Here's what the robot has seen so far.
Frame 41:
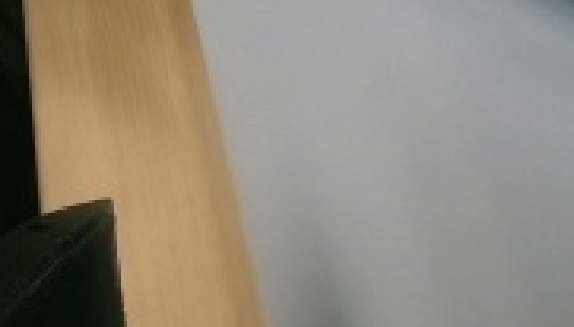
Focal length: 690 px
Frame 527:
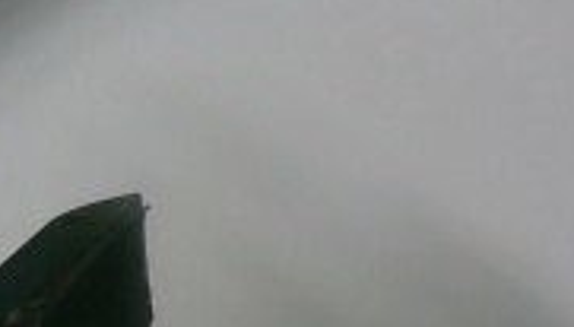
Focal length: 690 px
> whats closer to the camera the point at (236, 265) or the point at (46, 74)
The point at (236, 265).
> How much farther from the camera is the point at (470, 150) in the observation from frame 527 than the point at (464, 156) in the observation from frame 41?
0.042 m.
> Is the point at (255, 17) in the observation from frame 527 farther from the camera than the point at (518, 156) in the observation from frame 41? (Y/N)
Y.
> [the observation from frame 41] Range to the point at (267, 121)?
0.212 m.
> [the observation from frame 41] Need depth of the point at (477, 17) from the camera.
0.222 m.
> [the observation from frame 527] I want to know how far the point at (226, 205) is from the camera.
0.232 m.
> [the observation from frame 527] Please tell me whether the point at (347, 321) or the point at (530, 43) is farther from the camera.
The point at (530, 43).
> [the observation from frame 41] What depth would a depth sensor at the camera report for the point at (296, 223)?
0.197 m.
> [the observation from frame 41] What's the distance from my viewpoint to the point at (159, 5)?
0.259 m.
